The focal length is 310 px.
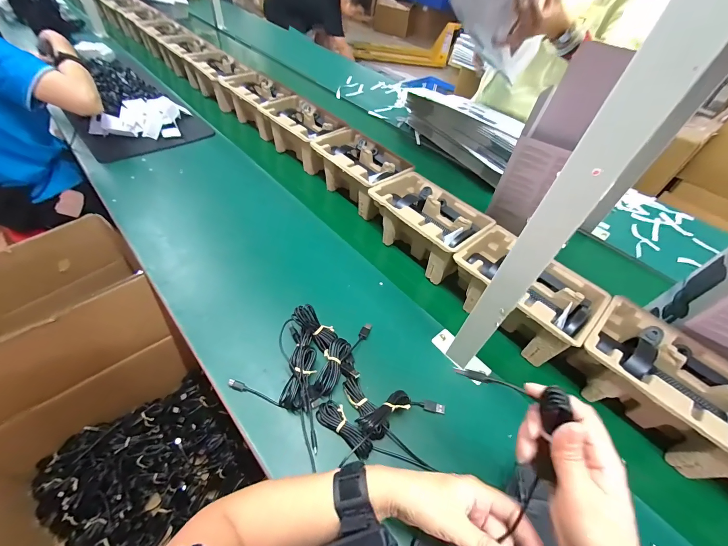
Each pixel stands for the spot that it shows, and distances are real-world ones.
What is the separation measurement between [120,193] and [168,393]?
524mm

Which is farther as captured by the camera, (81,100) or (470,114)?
(470,114)

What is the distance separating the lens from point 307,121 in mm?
846

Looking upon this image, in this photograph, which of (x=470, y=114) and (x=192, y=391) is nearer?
(x=192, y=391)

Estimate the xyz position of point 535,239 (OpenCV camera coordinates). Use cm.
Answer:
(17.3, -3.3, 31.3)

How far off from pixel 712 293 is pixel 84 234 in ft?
4.378

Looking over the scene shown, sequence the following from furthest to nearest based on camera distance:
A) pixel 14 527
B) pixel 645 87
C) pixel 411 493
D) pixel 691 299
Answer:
pixel 14 527 > pixel 691 299 > pixel 411 493 > pixel 645 87

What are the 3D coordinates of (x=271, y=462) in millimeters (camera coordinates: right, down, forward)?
(-116, 237, 390)

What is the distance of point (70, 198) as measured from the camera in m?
0.895

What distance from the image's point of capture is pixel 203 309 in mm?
530

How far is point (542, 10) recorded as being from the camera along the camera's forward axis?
647 mm

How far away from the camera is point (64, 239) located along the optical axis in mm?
805

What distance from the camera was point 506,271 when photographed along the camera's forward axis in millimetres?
354

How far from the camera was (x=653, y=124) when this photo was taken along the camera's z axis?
0.718 feet

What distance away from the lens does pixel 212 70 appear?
0.969 metres

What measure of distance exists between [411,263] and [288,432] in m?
0.398

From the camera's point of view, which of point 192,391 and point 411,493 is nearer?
point 411,493

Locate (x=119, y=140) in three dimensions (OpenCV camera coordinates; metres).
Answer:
(-0.642, -0.348, 0.818)

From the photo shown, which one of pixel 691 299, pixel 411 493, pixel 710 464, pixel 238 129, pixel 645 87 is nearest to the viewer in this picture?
pixel 645 87

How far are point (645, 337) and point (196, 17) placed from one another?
2.497 metres

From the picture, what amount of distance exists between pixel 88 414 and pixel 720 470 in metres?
1.114

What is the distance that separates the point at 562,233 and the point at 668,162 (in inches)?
57.15

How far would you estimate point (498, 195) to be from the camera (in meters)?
0.688
